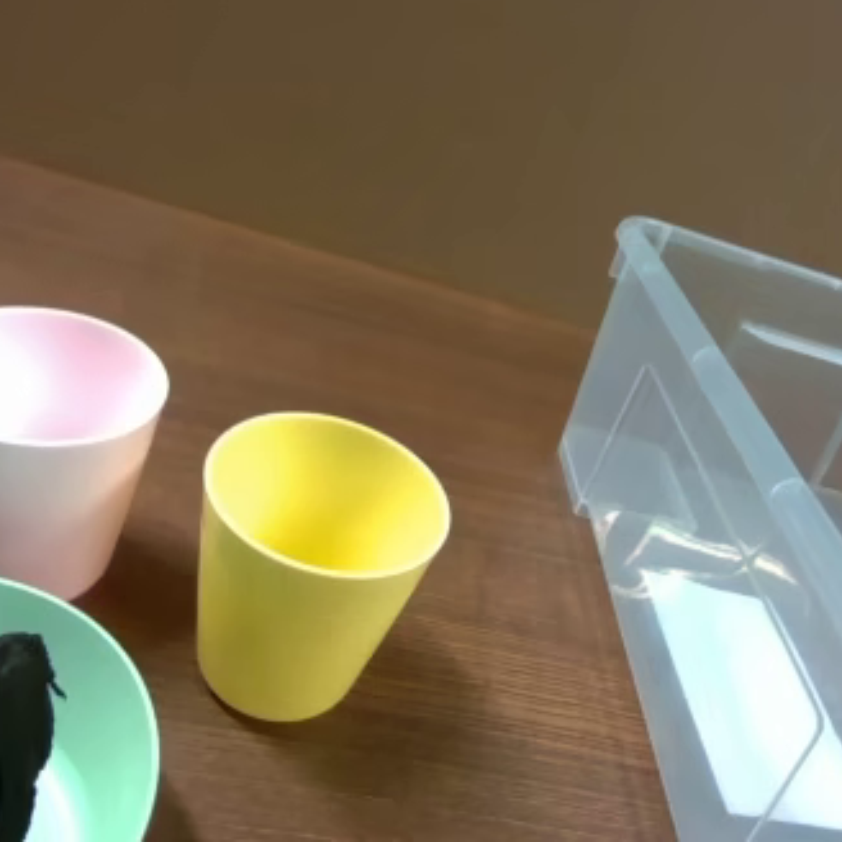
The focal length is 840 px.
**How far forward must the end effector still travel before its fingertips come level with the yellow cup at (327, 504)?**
0.179 m.

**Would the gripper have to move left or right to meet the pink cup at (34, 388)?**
Going by the photo, left.

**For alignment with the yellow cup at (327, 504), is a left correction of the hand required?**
yep

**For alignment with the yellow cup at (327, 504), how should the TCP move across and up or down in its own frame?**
Move 0.046 m left and 0.100 m down.

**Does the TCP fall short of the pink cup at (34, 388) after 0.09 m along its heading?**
yep

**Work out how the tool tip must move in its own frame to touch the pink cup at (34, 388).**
Go 0.149 m left, 0.060 m down and 0.192 m forward.

